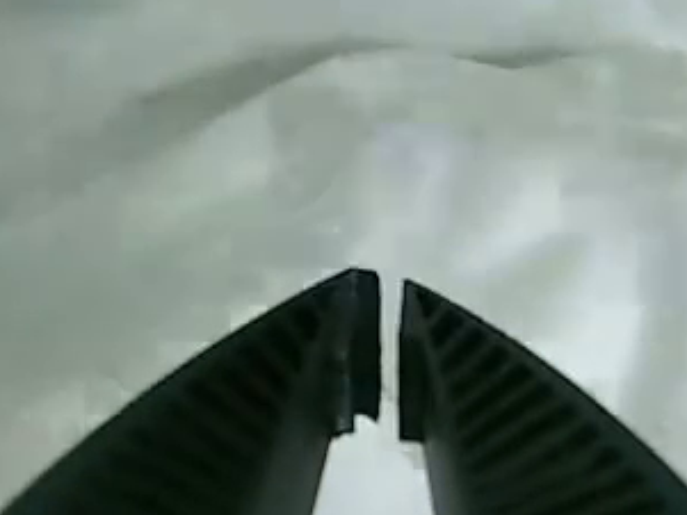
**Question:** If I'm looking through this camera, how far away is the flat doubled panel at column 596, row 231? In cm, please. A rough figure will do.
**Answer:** It's 18 centimeters away.

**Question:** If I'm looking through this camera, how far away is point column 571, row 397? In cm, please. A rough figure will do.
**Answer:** It's 11 centimeters away.

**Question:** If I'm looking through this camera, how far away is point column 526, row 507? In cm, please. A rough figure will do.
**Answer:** It's 9 centimeters away.

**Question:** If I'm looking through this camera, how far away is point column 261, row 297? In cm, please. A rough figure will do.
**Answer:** It's 19 centimeters away.

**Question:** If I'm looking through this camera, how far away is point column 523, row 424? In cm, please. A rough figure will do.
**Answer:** It's 10 centimeters away.

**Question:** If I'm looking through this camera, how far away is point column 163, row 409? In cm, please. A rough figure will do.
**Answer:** It's 11 centimeters away.

